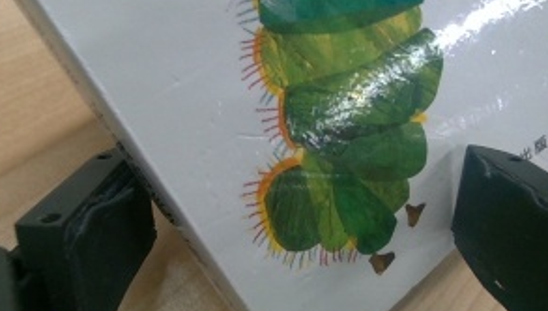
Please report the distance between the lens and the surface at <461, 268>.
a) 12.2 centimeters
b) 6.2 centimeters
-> a)
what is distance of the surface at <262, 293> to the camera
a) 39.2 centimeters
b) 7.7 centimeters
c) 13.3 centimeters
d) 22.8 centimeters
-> b)
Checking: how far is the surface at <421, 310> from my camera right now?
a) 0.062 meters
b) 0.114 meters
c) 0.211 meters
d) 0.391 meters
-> b)
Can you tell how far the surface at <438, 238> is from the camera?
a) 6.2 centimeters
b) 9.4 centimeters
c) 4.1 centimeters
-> b)
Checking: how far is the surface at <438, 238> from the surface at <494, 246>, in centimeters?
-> 1.8 centimeters
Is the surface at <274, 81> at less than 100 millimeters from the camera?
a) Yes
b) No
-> a)
